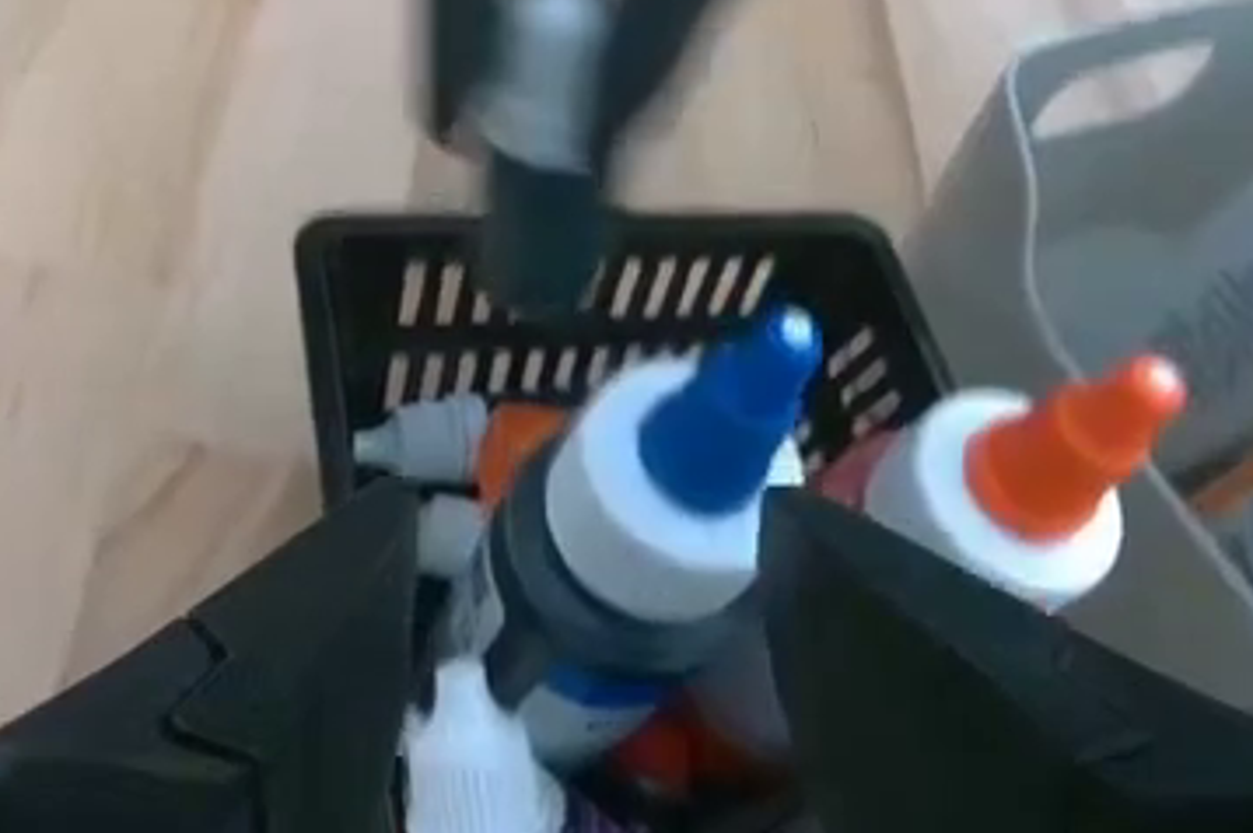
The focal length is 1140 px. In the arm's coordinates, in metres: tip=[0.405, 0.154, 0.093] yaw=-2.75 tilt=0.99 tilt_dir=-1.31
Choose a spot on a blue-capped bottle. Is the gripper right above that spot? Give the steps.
Blue-capped bottle: at (663, 481)
Going straight down, the gripper lands at: (546, 630)
Error right in the picture ≈ 0.008 m
Error up in the picture ≈ 0.010 m
Picture right, in the arm's axes = (cos(yaw), sin(yaw)) = (cos(-2.75), sin(-2.75)) = (-0.924, -0.382)
Picture up, in the arm's axes = (-sin(yaw), cos(yaw)) = (0.382, -0.924)
Move = error right × picture right + error up × picture up = 0.008 × (-0.924, -0.382) + 0.010 × (0.382, -0.924) = (-0.004, -0.012) m
New position = tip + move = (0.405, 0.154) + (-0.004, -0.012) = (0.401, 0.142) m
Distance to move = √((-0.004)² + (-0.012)²) = 0.013 m
Lined up (within 0.02 m)? 0.013 < 0.02, so yes
